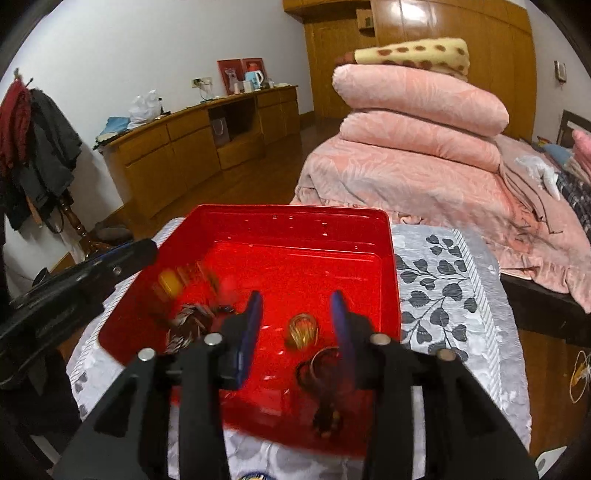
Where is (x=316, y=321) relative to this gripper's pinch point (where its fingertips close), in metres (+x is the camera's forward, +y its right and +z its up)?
(0.083, 0.018, -0.041)

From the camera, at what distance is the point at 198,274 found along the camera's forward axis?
285mm

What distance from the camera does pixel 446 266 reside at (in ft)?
0.796

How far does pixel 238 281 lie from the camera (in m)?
0.271

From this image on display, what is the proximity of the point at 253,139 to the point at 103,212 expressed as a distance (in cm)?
146.2

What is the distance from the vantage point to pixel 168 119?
1195mm

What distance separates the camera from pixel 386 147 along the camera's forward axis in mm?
718

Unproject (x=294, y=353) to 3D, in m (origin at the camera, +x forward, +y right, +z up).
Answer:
(0.192, -0.002, -0.103)

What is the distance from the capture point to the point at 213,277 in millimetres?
280

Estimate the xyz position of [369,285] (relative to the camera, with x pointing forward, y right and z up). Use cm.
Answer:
(24.3, 8.2, -4.8)

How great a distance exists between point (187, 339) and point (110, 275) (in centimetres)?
13.4

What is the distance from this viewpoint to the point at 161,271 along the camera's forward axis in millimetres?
231

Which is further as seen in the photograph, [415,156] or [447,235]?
[415,156]

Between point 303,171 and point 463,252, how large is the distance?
0.581 metres

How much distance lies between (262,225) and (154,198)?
140.7 cm

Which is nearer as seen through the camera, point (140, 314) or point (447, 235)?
point (140, 314)

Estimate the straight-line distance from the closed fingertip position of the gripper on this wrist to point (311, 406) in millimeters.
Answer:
101

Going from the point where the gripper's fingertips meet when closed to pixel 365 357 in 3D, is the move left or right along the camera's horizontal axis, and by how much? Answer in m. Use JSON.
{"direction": "right", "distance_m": 0.022}

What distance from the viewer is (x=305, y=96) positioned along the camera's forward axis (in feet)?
10.428

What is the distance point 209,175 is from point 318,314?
1723mm

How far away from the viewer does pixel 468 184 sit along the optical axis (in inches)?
20.52

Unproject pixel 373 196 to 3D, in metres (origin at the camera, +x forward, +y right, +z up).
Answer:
(0.629, 0.224, 0.133)

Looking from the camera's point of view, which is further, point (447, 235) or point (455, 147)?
point (455, 147)

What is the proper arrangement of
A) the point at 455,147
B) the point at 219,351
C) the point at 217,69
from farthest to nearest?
1. the point at 217,69
2. the point at 455,147
3. the point at 219,351

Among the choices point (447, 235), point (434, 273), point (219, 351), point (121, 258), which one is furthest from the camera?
point (447, 235)

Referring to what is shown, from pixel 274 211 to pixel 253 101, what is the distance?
2.054m

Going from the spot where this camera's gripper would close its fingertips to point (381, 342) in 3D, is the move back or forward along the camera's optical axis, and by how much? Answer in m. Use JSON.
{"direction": "back", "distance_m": 0.059}
